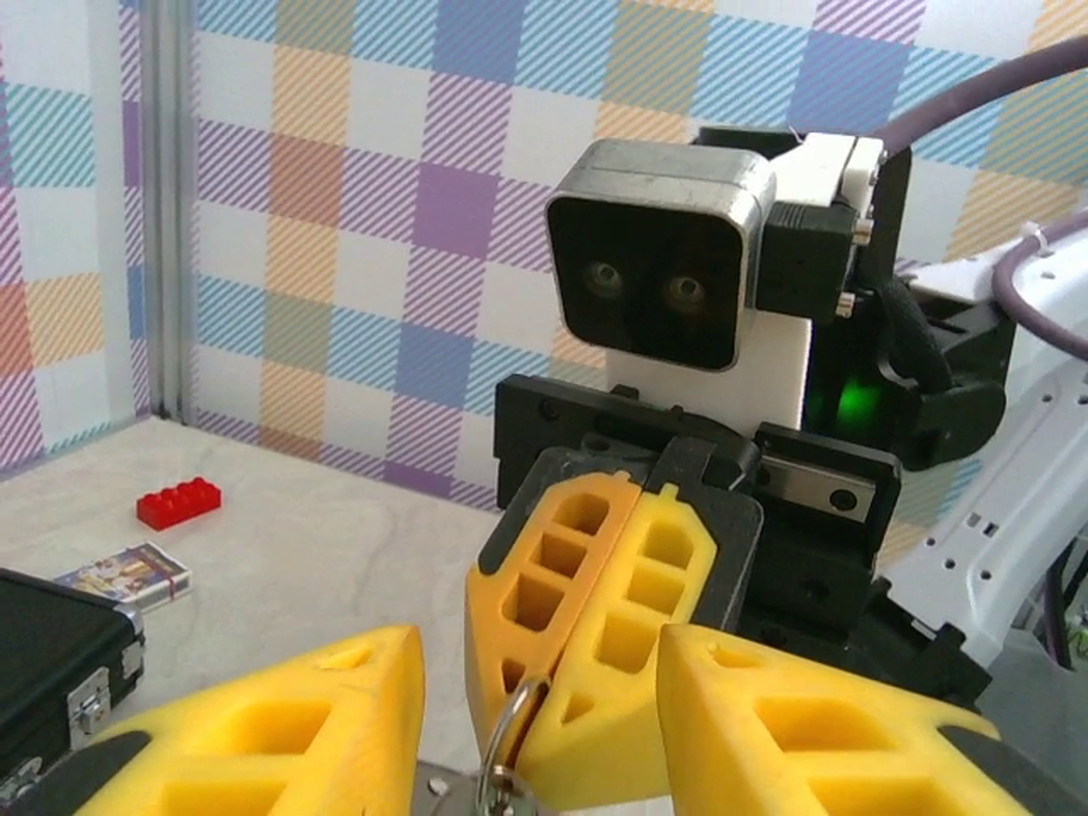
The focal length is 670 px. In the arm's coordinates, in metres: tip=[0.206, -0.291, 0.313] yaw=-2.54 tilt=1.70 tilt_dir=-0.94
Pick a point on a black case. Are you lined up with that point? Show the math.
Black case: at (70, 641)
Going straight down, the gripper lands: below the image
Offset right in the image ≈ -0.231 m
Offset up in the image ≈ 0.235 m
Image right, in the arm's axes = (cos(yaw), sin(yaw)) = (cos(-2.54), sin(-2.54)) = (-0.824, -0.566)
Image up, in the arm's axes = (-sin(yaw), cos(yaw)) = (0.566, -0.824)
Move = offset right × image right + offset up × image up = -0.231 × (-0.824, -0.566) + 0.235 × (0.566, -0.824) = (0.323, -0.063) m
Target = tip + move = (0.206, -0.291) + (0.323, -0.063) = (0.529, -0.354) m
Length of the move = √(0.323² + (-0.063)²) = 0.329 m
Lined up (within 0.02 m)? 0.329 ≥ 0.02, so no
